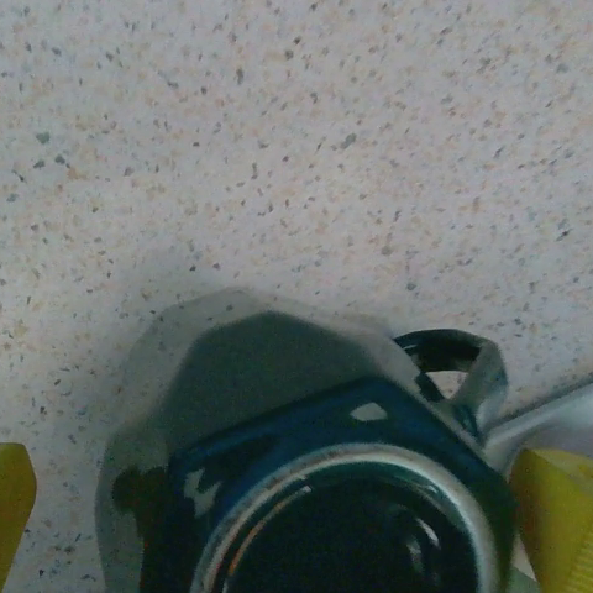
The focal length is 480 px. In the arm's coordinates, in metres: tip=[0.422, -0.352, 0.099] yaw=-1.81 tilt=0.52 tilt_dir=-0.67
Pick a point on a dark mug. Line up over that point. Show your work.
Dark mug: at (300, 420)
Where the gripper would land: (269, 472)
Error right in the image: about -0.001 m
Error up in the image: about 0.017 m
Image right, in the arm's axes = (cos(yaw), sin(yaw)) = (cos(-1.81), sin(-1.81)) = (-0.237, -0.972)
Image up, in the arm's axes = (-sin(yaw), cos(yaw)) = (0.972, -0.237)
Move = error right * image right + error up * image up = -0.001 * (-0.237, -0.972) + 0.017 * (0.972, -0.237) = (0.017, -0.003) m
New position = tip + move = (0.422, -0.352) + (0.017, -0.003) = (0.439, -0.355) m
Length of the move = sqrt(0.017^2 + (-0.003)^2) = 0.017 m
Lined up to begin with (within 0.02 m)? 0.017 < 0.02, so yes
